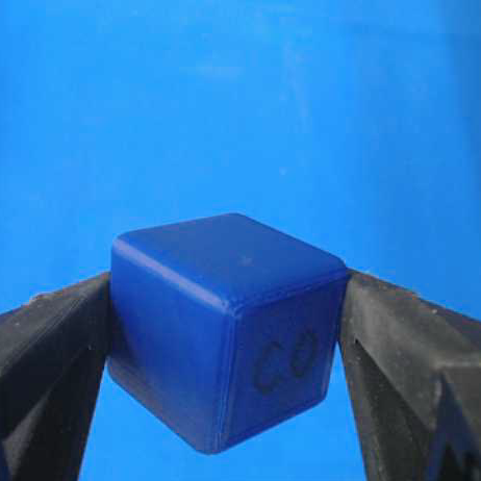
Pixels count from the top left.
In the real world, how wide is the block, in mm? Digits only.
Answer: 46
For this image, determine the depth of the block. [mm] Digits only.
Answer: 122
